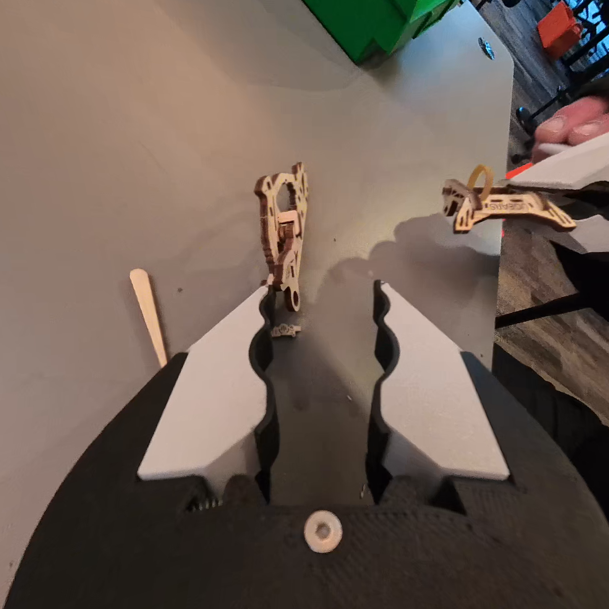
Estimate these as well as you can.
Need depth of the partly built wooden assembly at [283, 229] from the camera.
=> 14 cm
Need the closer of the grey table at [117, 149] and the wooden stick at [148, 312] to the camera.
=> the wooden stick
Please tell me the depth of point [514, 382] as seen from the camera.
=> 27 cm
